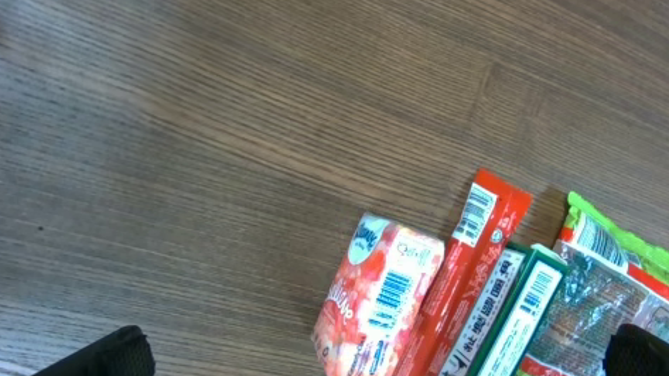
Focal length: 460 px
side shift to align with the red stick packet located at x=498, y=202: 2.6 inches to the right
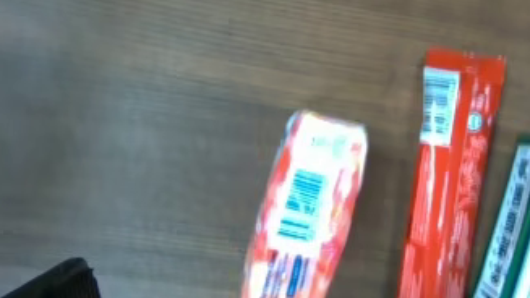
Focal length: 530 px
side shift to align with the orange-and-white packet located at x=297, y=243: 0.4 inches to the left
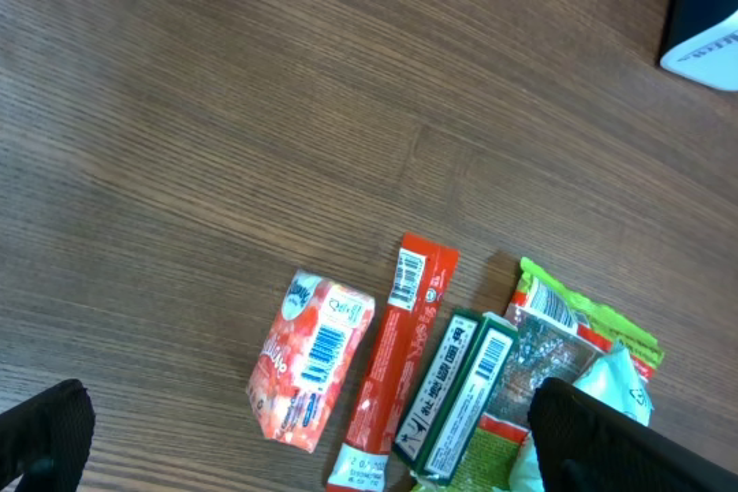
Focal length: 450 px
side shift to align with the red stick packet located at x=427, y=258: 2.6 inches to the right
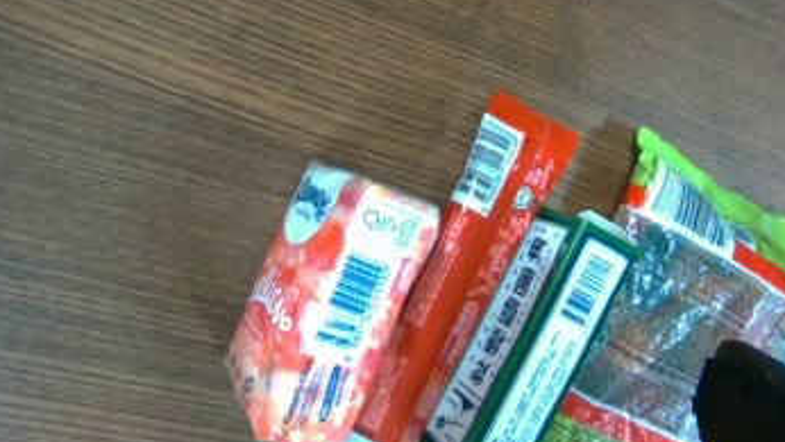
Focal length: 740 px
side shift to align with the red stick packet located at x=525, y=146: 2.6 inches to the right
